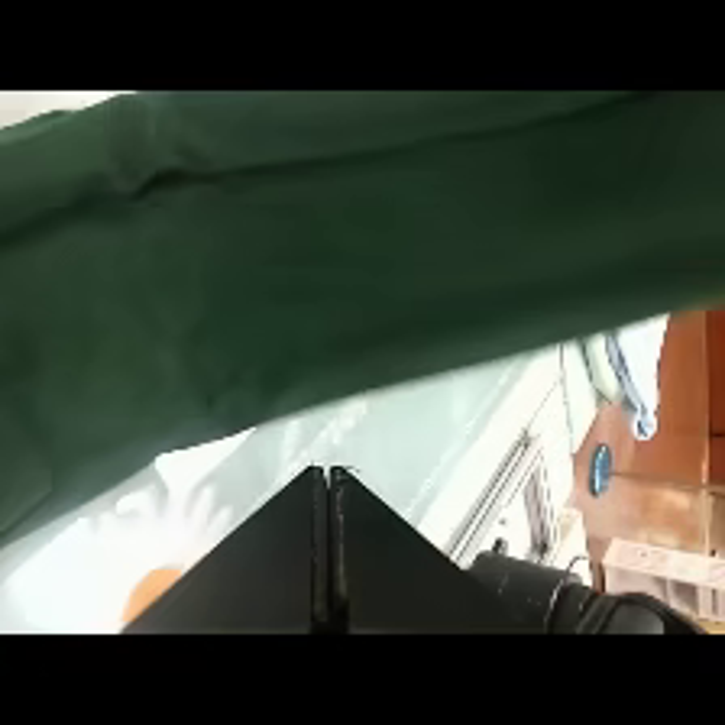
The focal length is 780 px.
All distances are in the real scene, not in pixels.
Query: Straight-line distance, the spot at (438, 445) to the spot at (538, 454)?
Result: Around 201 mm.
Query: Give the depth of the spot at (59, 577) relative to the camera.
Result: Around 314 mm.
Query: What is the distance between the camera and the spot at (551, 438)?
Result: Around 762 mm.
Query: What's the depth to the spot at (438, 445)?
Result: Around 575 mm.
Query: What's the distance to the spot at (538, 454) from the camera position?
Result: Around 738 mm.
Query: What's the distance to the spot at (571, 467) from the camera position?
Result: Around 817 mm.
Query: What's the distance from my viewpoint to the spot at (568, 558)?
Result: Around 835 mm.
